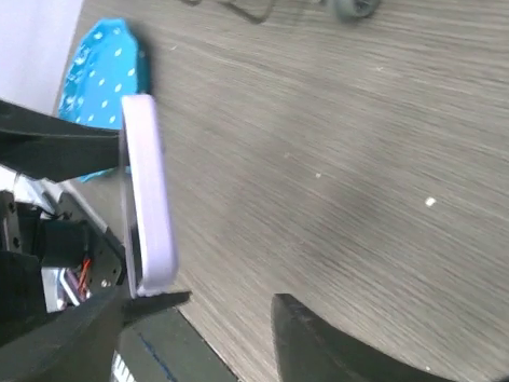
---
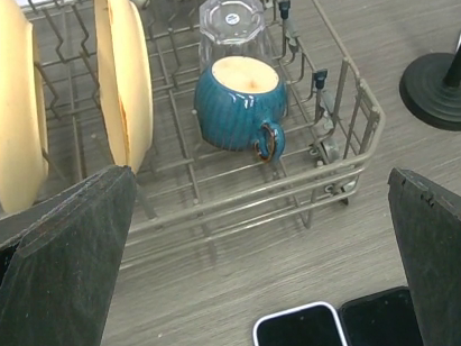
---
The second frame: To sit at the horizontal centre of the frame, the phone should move left.
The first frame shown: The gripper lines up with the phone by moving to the left.
